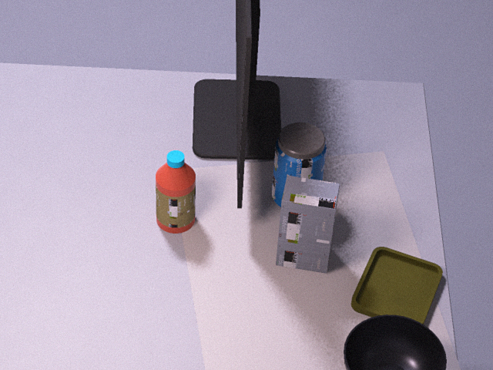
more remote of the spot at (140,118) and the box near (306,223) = spot at (140,118)
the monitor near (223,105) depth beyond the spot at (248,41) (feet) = 1.8
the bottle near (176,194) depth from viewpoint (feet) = 6.6
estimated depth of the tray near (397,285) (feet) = 6.6
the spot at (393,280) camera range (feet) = 6.7
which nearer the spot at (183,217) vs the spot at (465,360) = spot at (183,217)
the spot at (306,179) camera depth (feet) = 6.4
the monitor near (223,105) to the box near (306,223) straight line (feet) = 1.5
